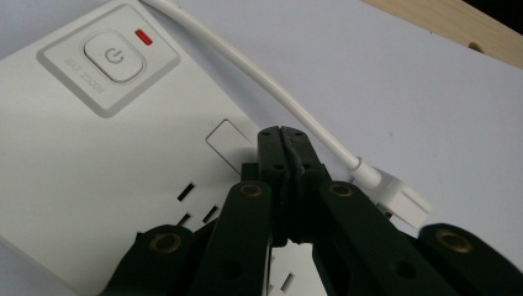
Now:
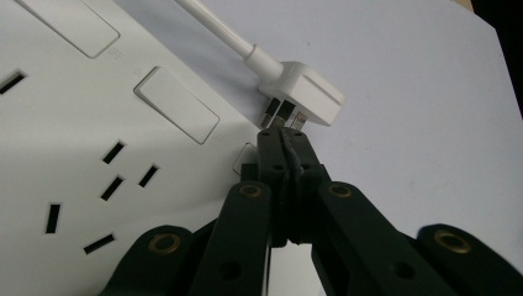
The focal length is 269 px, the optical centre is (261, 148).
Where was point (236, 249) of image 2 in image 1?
on the gripper
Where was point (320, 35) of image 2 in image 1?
[400, 124]
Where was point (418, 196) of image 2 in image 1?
hidden
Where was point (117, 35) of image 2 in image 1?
hidden
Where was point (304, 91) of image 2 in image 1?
[399, 203]
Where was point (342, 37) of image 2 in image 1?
[419, 124]
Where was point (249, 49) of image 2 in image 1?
[356, 163]
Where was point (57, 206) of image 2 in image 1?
out of view
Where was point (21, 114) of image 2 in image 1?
hidden
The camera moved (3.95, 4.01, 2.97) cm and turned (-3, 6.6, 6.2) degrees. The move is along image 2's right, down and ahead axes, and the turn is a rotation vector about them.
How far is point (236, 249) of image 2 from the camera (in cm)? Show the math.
Match in image 1: it moves with the camera, so can't triangulate
Depth ≈ 5.4 cm
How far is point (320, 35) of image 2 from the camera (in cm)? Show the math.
Match in image 1: (400, 124)
Lens distortion: small
With the camera's turn undone = (400, 124) rotated by (3, -6.6, -6.2) degrees = (360, 99)
Parallax in y = 99 - 35 = 64 px
Pixels from centre = 99 - 148 = -49 px
Depth = (focal length × move down - pixels from centre × move ahead) / parallax = (269 × 4.01 - (-49) × 2.97) / 64 = (1078.69 - (-145.53)) / 64 = 1224.22 / 64 = 19.1 cm
